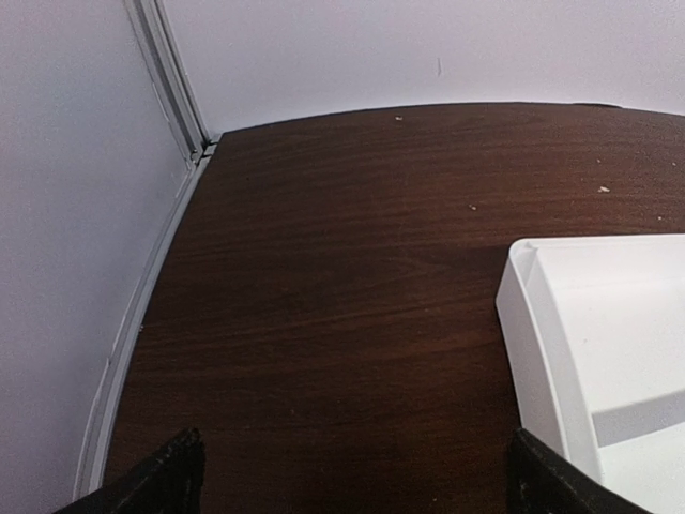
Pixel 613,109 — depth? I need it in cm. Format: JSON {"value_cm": 35}
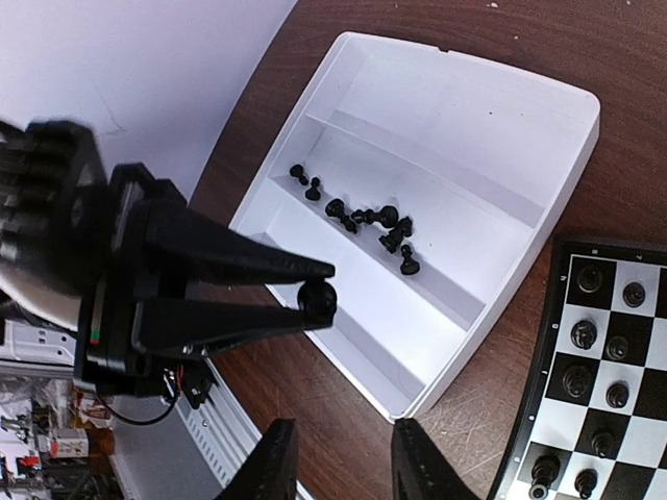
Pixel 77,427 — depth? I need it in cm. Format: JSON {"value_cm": 61}
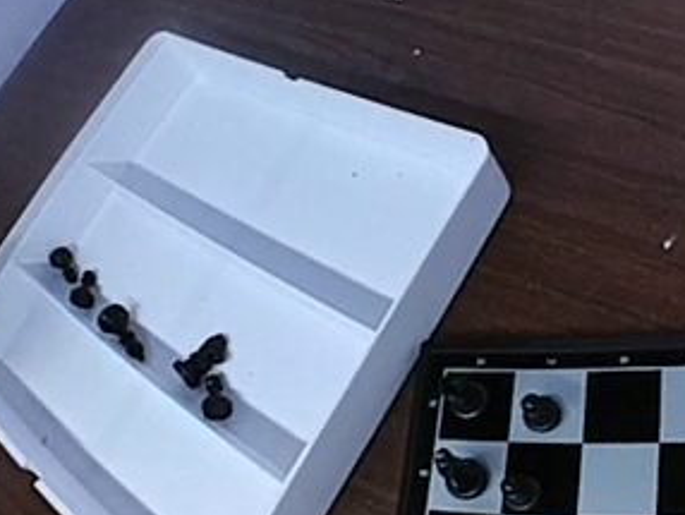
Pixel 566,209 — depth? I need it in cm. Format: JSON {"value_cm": 39}
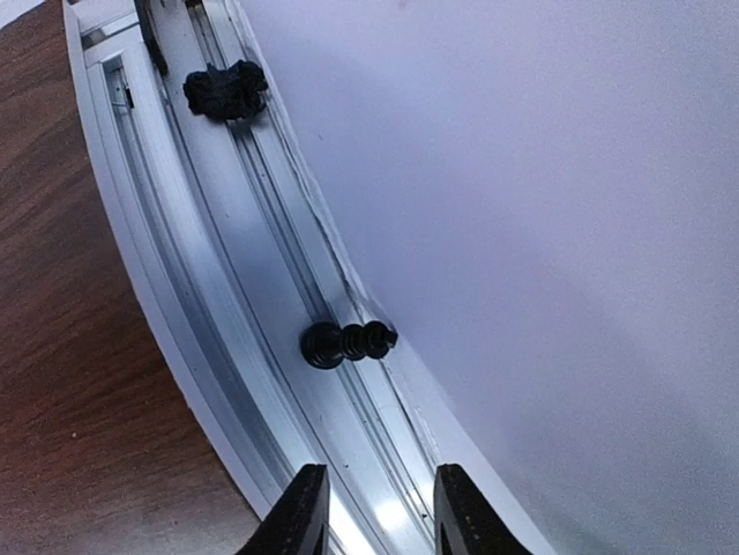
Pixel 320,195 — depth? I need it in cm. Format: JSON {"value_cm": 14}
